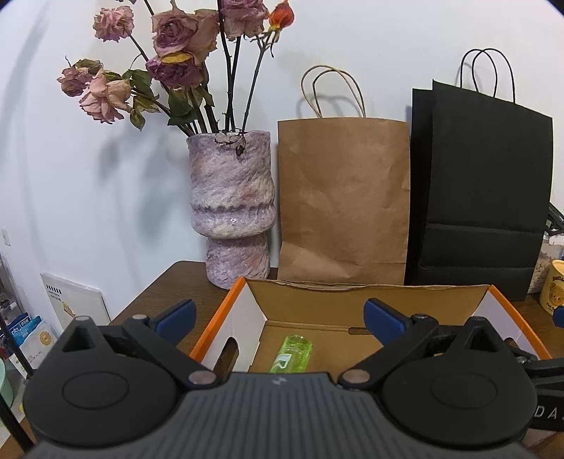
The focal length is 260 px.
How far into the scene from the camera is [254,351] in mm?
270

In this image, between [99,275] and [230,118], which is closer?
[230,118]

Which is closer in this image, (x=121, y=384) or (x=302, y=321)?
(x=121, y=384)

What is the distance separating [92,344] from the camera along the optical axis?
0.222 ft

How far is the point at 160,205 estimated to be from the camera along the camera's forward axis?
0.51 m

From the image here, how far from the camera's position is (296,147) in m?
0.39

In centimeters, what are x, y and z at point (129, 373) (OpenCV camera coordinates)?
(-4.0, 3.6, 5.4)

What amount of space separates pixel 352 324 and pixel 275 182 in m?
0.25

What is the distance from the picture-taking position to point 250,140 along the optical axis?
331mm

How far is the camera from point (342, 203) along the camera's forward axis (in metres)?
0.38

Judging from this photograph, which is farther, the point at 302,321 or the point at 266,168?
the point at 266,168

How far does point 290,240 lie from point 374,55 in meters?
0.35

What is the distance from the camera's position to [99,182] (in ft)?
1.73

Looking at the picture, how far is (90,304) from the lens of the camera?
0.68 metres

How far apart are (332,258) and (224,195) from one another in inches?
7.42

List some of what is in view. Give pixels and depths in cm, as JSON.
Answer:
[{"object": "green translucent bottle", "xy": [292, 357], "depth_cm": 24.0}, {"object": "open cardboard box", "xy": [352, 299], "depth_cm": 29.8}, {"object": "black paper bag", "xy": [483, 197], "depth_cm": 29.2}, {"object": "brown paper bag", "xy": [344, 201], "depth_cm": 37.8}]

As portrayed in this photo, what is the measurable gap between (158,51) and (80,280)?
0.77 metres

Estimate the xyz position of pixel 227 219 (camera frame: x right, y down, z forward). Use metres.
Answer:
(-0.073, -0.022, 0.354)
